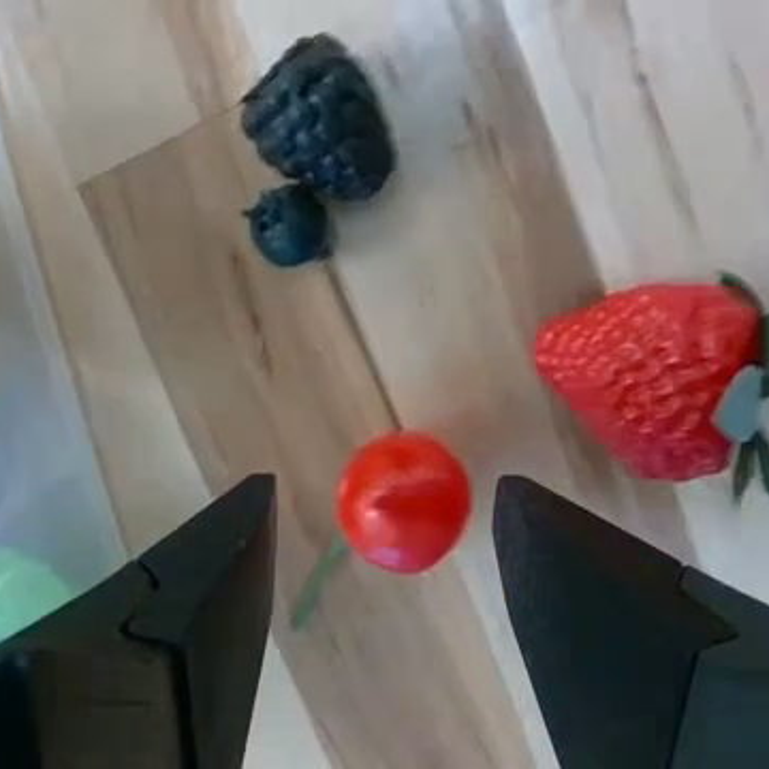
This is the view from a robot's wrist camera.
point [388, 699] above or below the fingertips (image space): below
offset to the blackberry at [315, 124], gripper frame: left: 1.4 cm, up: 5.8 cm, forward: 2.0 cm
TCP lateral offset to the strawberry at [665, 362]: right: 3.7 cm
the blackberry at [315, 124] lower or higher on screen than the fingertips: higher
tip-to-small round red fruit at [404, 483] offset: right: 0.1 cm, up: 0.1 cm, forward: 0.8 cm
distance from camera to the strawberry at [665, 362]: 9.9 cm
